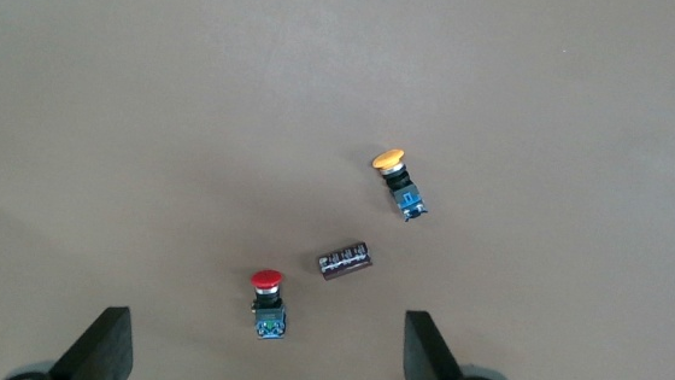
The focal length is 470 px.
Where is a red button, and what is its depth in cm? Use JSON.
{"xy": [265, 304], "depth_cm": 57.1}
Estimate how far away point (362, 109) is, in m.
0.567
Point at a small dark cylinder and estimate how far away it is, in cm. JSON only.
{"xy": [344, 258], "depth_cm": 55.9}
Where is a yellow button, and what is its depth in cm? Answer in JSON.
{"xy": [400, 182], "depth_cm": 54.0}
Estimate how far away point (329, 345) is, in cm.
59.7
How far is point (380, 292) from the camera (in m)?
0.587
